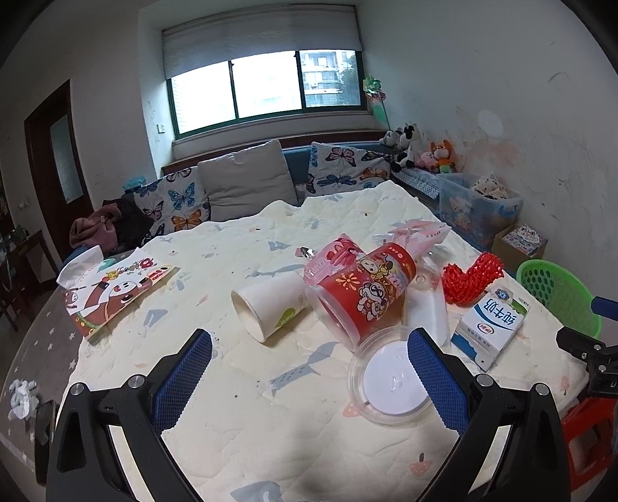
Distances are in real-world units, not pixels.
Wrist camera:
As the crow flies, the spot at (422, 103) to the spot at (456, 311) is 1.74 m.
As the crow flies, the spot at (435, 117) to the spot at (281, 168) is 1.15 m.
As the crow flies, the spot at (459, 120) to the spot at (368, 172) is 0.75 m.
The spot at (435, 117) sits 1.33 m from the camera.
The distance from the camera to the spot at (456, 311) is 0.28 m.
